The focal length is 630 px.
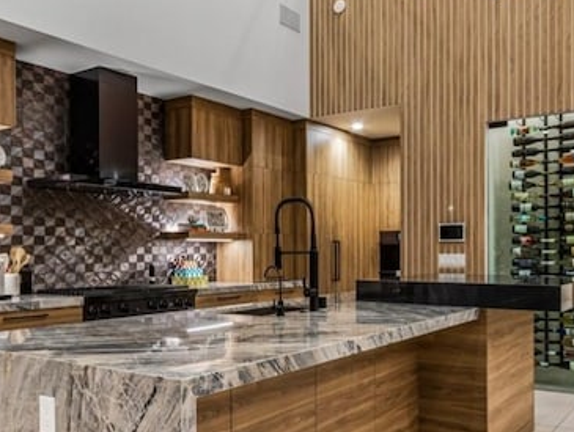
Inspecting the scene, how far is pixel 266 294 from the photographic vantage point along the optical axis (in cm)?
631

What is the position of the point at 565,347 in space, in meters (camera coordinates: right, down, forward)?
(2.41, 1.16, 5.61)

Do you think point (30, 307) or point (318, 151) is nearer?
point (30, 307)

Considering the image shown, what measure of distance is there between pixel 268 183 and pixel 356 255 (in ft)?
6.03

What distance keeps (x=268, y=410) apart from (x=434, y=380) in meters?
1.55

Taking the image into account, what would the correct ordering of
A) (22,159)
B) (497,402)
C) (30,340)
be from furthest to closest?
(22,159) > (497,402) > (30,340)

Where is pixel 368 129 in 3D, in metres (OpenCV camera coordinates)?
(0.99, -1.05, 7.97)

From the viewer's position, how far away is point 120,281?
561 centimetres

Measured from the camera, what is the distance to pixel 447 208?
6.38m

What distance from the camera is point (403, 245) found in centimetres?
664

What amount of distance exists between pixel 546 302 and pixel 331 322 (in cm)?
113

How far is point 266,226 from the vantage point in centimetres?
683

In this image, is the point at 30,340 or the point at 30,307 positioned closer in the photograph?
the point at 30,340

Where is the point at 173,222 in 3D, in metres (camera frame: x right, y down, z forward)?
(-1.14, 0.07, 6.23)

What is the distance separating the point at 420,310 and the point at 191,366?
65.4 inches

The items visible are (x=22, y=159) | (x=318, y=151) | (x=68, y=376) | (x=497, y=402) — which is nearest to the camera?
(x=68, y=376)

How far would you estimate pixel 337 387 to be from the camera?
2741mm

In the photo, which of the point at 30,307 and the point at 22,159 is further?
the point at 22,159

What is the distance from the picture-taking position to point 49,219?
5.03 metres

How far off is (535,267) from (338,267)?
7.98ft

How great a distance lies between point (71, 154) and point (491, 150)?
385 cm

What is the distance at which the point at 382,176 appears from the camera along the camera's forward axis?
8.64 metres

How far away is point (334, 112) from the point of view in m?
7.11
